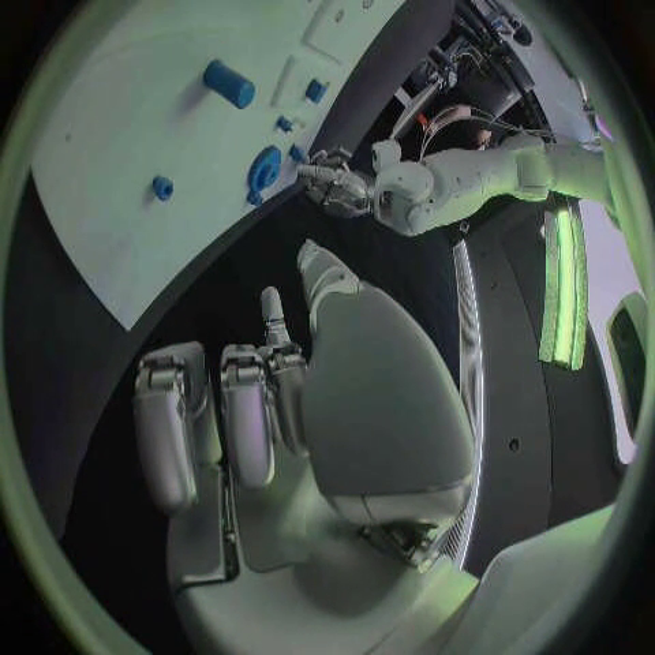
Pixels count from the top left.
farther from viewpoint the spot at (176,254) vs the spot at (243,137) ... the spot at (176,254)
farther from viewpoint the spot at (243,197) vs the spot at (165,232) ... the spot at (243,197)
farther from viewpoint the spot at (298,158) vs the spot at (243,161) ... the spot at (298,158)
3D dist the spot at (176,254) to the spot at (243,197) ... 12.1 cm
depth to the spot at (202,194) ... 15.9 cm
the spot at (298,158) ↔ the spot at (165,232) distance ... 23.1 cm
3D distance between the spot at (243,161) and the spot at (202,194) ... 6.3 cm
